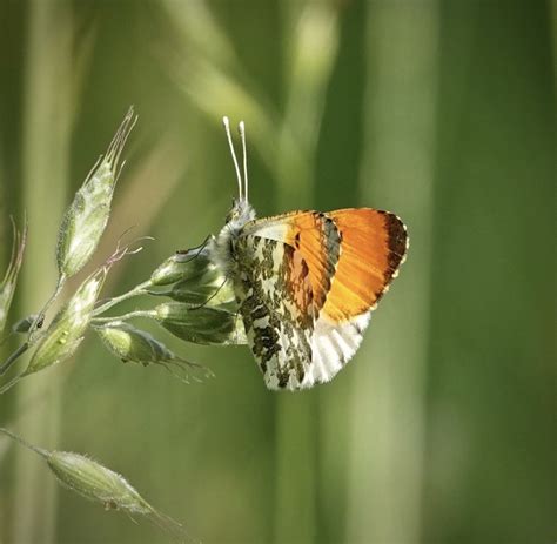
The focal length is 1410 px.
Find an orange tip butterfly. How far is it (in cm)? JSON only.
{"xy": [304, 280], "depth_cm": 17.7}
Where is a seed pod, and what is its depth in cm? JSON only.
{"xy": [91, 207], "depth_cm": 16.4}
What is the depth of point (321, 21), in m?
0.215
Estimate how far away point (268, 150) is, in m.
0.208
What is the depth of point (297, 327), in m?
0.178
